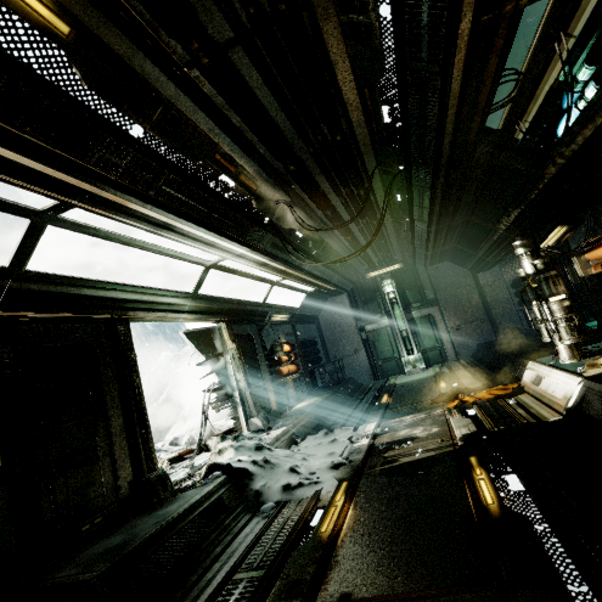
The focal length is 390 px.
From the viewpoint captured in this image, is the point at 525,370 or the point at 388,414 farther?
the point at 388,414

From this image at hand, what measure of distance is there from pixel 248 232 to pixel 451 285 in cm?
1195

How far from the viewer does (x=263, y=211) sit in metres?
6.87

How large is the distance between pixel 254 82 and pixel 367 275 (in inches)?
519

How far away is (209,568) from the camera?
4329 millimetres

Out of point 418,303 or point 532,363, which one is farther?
point 418,303

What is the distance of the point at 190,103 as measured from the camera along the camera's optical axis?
4.02 metres

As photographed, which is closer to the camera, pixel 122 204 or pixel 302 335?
pixel 122 204

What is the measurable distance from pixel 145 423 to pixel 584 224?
29.5ft

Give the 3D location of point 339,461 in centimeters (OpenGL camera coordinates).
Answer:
(62, -251, -637)

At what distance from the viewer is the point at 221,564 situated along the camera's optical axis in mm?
4329

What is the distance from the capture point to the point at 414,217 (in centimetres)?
931

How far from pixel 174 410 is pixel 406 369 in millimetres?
13084

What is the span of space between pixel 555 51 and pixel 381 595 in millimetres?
6101

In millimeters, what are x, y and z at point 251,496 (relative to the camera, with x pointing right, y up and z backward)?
(-712, -2793, -5836)

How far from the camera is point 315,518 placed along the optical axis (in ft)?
33.8

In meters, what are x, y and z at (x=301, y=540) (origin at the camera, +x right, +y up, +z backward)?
(0.00, -2.62, -4.50)

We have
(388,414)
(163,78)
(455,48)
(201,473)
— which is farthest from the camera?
(388,414)

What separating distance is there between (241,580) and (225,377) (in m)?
6.20

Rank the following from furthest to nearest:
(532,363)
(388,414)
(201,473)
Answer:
(388,414), (532,363), (201,473)

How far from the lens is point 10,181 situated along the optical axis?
138 inches

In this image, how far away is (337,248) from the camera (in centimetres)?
1193

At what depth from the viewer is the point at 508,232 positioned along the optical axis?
9.26m
